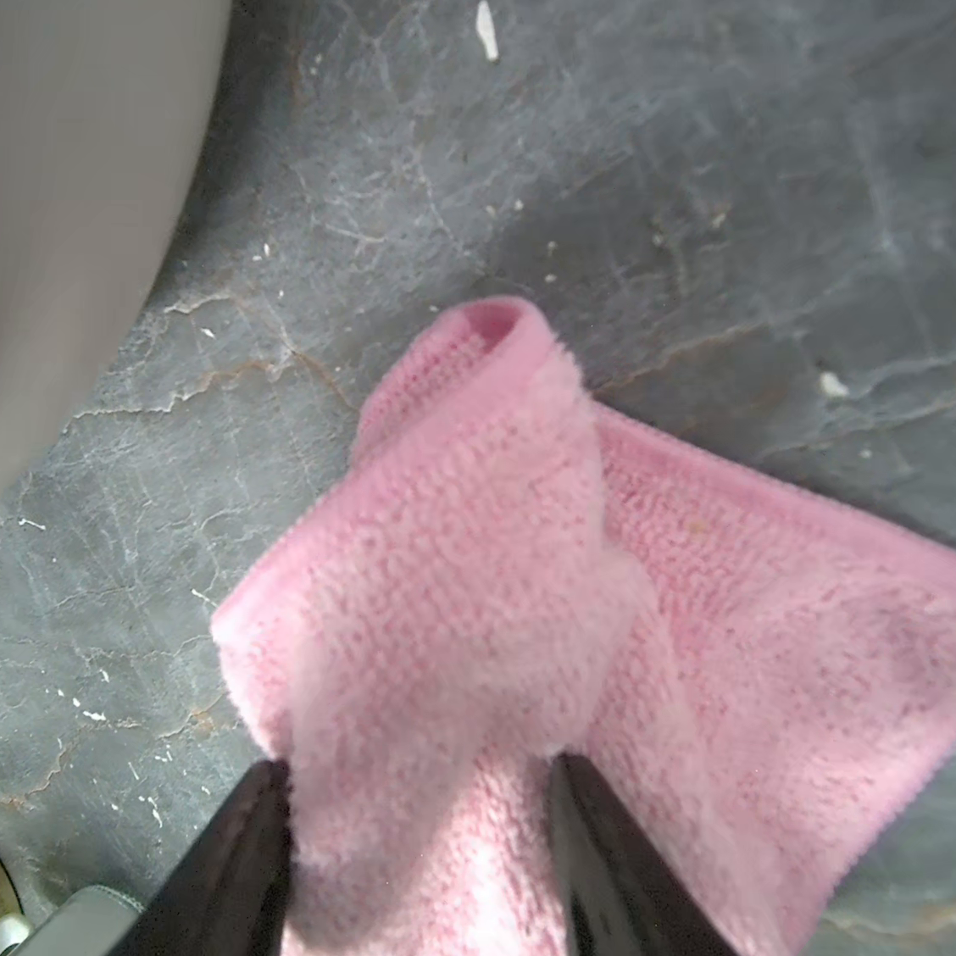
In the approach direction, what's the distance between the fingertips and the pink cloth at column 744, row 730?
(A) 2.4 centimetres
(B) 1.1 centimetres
B
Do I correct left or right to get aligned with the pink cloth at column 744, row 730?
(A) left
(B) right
B
